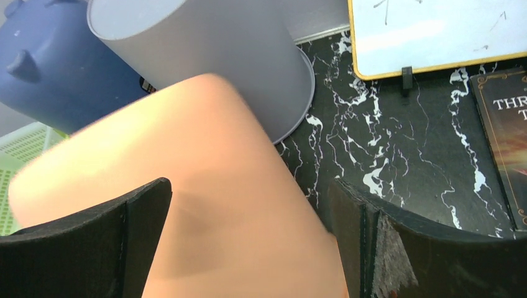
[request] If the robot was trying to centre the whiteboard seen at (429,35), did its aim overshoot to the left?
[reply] yes
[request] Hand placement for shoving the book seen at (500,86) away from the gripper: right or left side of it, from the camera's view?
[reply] left
